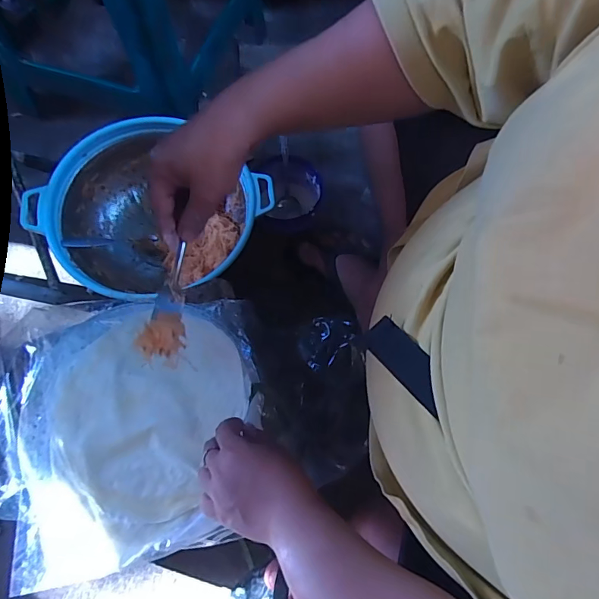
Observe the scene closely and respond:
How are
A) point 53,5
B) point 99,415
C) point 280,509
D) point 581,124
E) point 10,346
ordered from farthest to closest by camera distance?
point 53,5
point 10,346
point 99,415
point 280,509
point 581,124

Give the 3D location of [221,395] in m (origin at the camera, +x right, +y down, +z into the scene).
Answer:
(-0.080, 0.098, 0.439)

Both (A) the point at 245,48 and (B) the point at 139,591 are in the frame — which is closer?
(B) the point at 139,591

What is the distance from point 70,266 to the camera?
533mm

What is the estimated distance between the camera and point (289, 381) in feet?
1.764

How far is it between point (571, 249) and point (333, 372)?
405 mm

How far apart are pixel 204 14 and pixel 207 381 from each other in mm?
767

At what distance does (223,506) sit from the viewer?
0.347 m

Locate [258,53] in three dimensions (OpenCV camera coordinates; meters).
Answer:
(-0.077, -0.457, 0.797)

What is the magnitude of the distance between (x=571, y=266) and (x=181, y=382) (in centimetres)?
38.0

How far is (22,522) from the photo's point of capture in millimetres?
401

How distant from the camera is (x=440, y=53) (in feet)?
0.954

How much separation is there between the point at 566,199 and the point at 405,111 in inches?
8.24

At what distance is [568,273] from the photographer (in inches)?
6.10

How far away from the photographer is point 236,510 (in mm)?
340

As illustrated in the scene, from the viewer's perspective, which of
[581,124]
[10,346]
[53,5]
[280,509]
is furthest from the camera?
[53,5]

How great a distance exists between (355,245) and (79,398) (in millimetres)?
398

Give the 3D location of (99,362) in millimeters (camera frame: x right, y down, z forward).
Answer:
(-214, 67, 459)

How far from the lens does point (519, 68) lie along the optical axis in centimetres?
25.1

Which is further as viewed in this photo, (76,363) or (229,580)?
(229,580)

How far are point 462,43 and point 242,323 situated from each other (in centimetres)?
32.3

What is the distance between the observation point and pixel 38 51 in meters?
0.804

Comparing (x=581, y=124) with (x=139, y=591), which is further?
(x=139, y=591)
